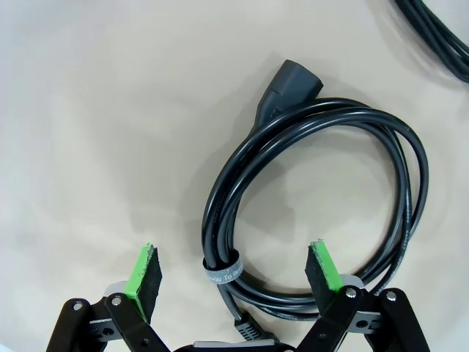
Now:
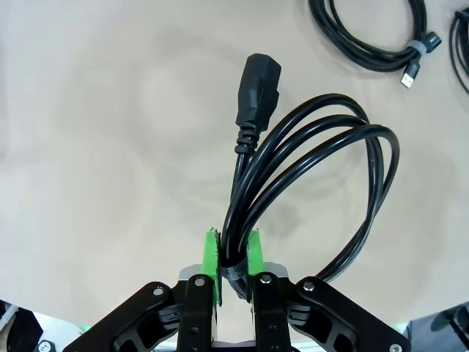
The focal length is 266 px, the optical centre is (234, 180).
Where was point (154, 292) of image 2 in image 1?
on the gripper
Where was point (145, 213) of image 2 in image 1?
[71, 254]
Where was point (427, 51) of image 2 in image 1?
out of view
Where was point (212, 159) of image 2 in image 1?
[178, 187]
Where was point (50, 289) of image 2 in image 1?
out of view
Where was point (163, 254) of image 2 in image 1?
hidden
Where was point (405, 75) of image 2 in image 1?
out of view
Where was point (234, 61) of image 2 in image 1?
[241, 12]
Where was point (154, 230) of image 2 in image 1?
[86, 280]
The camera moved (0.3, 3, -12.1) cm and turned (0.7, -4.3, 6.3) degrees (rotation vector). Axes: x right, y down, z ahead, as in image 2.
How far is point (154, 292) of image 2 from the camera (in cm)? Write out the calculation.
Same point in image 1: it moves with the camera, so can't triangulate
Depth by eye ~ 9.9 cm
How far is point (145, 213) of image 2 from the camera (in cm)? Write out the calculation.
Same point in image 1: (71, 254)
Lens distortion: too large to triangulate
Depth by eye ~ 29.0 cm
